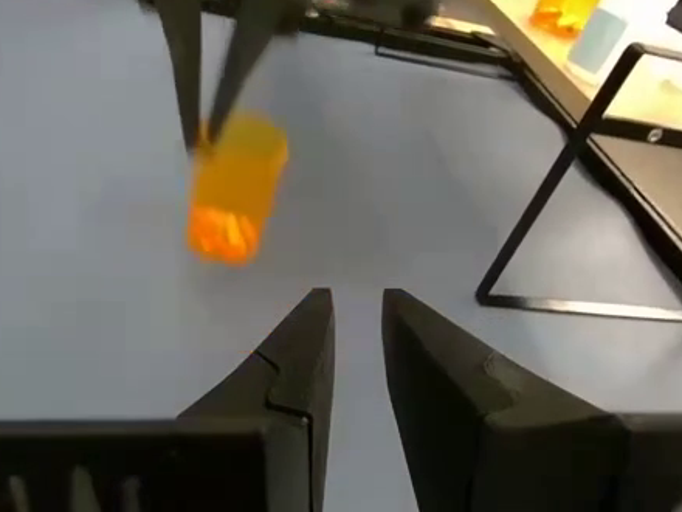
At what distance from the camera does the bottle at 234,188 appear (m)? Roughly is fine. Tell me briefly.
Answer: The distance between the lens and the bottle at 234,188 is 0.24 m.
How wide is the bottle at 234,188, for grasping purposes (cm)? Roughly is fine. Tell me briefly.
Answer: Edge to edge, the bottle at 234,188 spans 4 cm.
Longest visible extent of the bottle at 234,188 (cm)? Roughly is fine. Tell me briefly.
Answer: The longest measurement of the bottle at 234,188 is around 7 cm.
